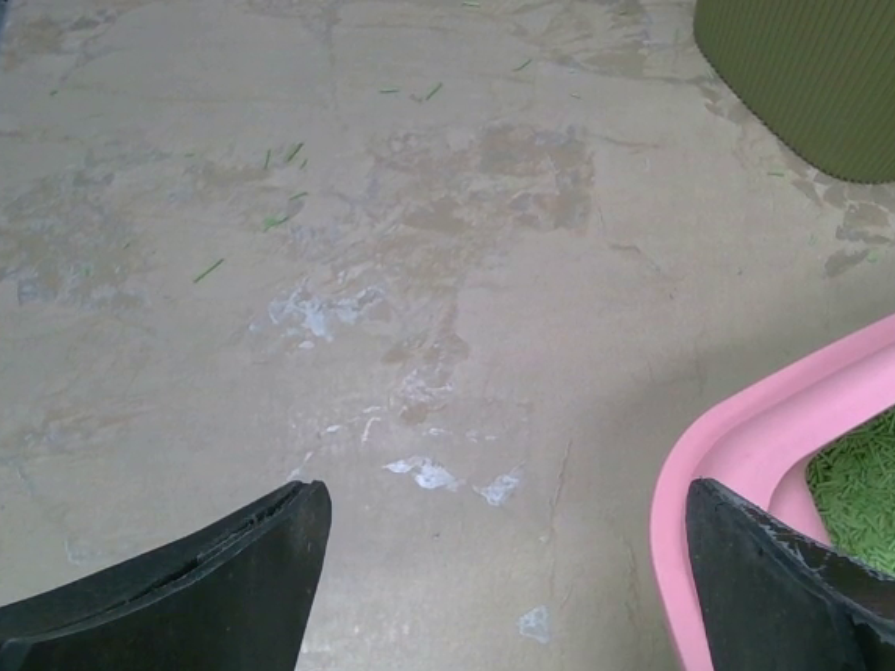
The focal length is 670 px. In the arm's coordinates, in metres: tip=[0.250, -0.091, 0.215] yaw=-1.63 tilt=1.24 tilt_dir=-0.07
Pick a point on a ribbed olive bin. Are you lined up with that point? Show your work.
Ribbed olive bin: pixel (878, 82)
Going straight down, the gripper lands at: (514, 595)
Error right in the image ≈ 0.192 m
Error up in the image ≈ 0.254 m
Image right, in the arm's axes = (cos(yaw), sin(yaw)) = (cos(-1.63), sin(-1.63)) = (-0.059, -0.998)
Image up, in the arm's axes = (-sin(yaw), cos(yaw)) = (0.998, -0.059)
Move = error right * image right + error up * image up = 0.192 * (-0.059, -0.998) + 0.254 * (0.998, -0.059) = (0.242, -0.207) m
Target = tip + move = (0.250, -0.091) + (0.242, -0.207) = (0.492, -0.298) m
Distance to move = sqrt(0.242^2 + (-0.207)^2) = 0.318 m
Lined up (within 0.02 m)? 0.318 >= 0.02, so no
